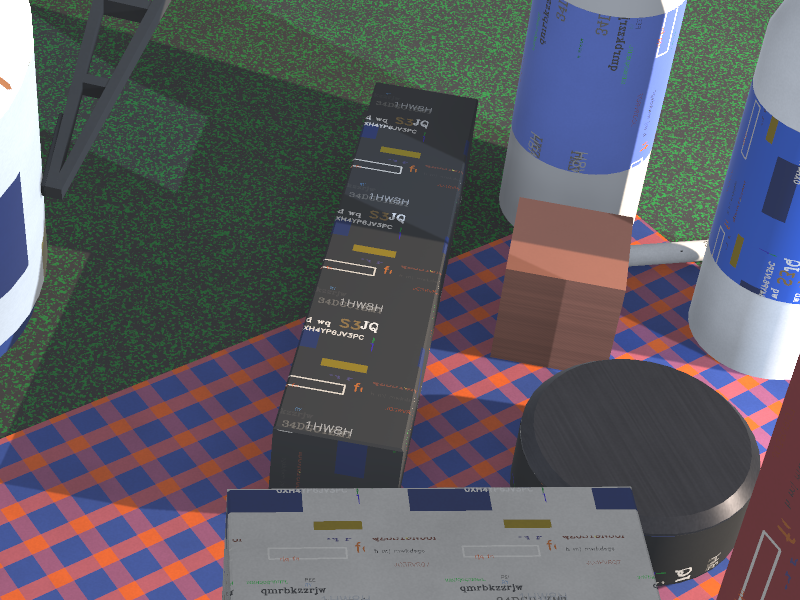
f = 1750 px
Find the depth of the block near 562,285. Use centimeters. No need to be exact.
Its depth is about 66 centimetres.
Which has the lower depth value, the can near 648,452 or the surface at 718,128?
The can near 648,452 is the nearer one.
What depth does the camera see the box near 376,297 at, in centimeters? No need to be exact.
The camera is 65 centimetres from the box near 376,297.
